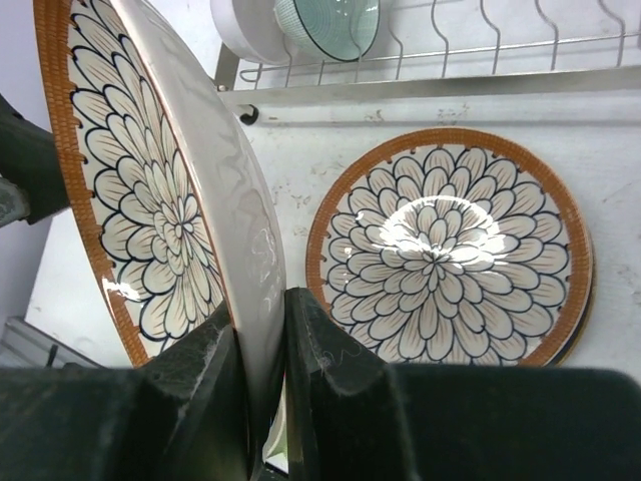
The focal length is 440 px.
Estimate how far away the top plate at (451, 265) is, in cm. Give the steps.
True span ≈ 20.4 cm
Edge pixels: (308, 240), (589, 250)
Span in pixels = sqrt((589 - 308)^2 + (250 - 240)^2) = 281 px
Distance = focal length * true span / span in pixels = 440 * 20.4 / 281 = 31.9 cm
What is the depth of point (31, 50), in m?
0.666
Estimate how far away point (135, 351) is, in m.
0.245
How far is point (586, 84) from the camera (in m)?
0.288
